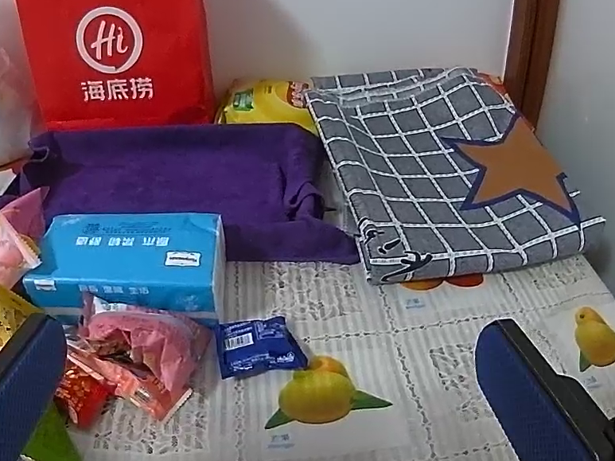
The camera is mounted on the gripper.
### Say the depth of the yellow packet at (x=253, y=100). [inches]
24.9 inches

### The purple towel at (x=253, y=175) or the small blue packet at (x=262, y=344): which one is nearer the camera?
the small blue packet

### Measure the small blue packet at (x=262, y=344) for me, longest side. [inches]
2.3 inches

